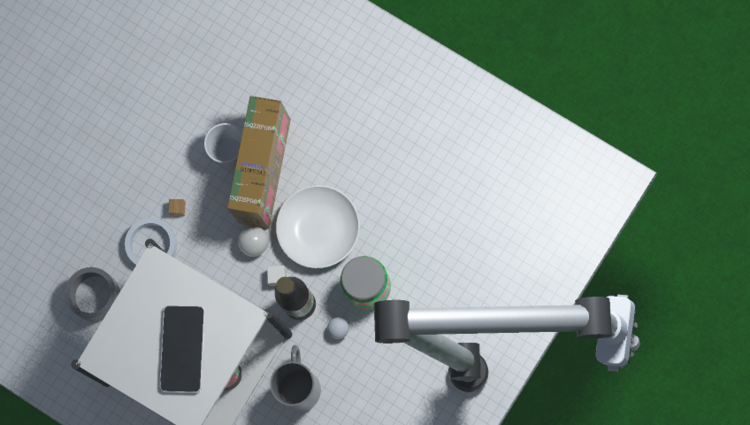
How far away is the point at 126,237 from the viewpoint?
432.1 cm

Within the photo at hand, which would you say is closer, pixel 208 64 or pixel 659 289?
pixel 208 64

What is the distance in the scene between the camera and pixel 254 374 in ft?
13.991

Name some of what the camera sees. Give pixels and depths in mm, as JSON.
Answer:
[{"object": "bowl", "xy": [317, 226], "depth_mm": 4314}, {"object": "bottle", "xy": [294, 297], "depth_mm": 4123}]

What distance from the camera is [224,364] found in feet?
13.140

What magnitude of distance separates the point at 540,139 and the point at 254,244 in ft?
1.867

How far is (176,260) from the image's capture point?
4.046 metres

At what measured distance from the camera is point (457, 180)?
14.148ft

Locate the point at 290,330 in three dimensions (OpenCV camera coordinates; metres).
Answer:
(-0.156, 0.218, 4.268)

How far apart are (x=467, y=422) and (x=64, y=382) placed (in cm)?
75.5

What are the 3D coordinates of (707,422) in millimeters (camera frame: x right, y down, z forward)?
(723, 456, 5022)

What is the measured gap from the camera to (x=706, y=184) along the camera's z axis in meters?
5.119

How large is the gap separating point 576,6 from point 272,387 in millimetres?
1455

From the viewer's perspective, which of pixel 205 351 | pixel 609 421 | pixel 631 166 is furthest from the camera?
pixel 609 421

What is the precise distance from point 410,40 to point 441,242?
39.2 centimetres

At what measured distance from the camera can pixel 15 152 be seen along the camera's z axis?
4395mm

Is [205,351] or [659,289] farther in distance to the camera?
[659,289]

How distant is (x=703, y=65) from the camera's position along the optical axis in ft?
16.959
